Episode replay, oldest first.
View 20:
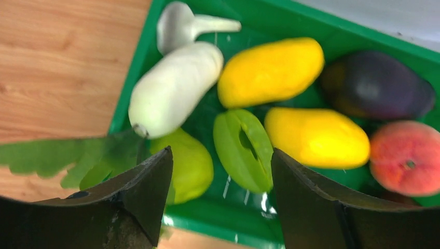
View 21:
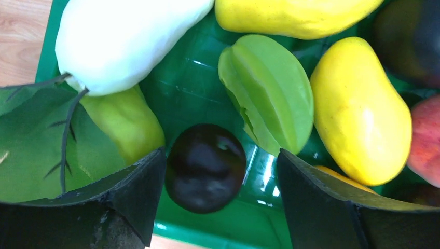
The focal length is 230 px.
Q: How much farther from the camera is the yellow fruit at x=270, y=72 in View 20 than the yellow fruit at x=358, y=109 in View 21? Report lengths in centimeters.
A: 7.3 centimeters.
